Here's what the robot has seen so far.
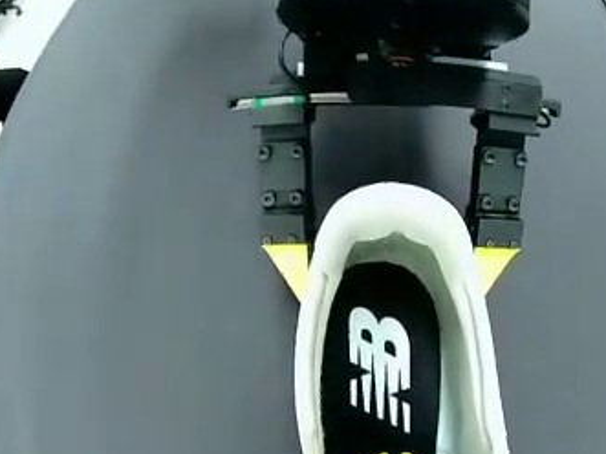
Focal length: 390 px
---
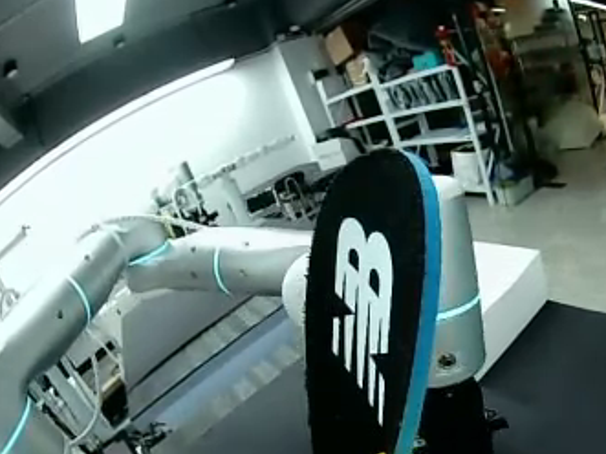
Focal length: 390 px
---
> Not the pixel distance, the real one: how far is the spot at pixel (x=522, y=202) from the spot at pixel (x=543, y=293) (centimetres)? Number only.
286.3
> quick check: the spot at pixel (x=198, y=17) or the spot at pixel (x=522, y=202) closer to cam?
spot at pixel (x=522, y=202)
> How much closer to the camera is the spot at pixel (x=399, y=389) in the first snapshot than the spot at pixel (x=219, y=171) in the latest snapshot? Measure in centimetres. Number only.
386.5
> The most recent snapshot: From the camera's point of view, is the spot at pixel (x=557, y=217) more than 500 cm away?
No.
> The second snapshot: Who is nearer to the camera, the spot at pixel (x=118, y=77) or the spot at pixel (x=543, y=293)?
spot at pixel (x=543, y=293)
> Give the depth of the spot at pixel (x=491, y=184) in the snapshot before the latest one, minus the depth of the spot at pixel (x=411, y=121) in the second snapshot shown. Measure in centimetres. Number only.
-419.9
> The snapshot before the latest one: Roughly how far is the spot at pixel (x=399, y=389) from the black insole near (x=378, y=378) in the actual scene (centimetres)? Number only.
1.1
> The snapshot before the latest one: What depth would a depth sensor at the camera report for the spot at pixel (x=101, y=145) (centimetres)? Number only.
29.4
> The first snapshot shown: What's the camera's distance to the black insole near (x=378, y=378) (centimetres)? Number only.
15.8
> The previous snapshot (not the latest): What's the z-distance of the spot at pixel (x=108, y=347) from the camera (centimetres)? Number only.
23.5
